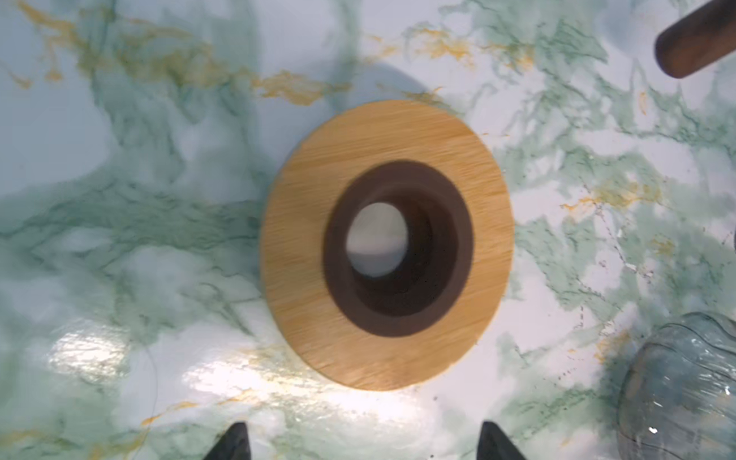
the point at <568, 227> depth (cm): 20.4
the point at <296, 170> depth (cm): 12.4
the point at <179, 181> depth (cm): 13.4
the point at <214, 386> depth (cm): 14.7
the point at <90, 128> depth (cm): 12.2
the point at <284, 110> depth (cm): 14.5
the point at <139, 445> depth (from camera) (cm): 13.9
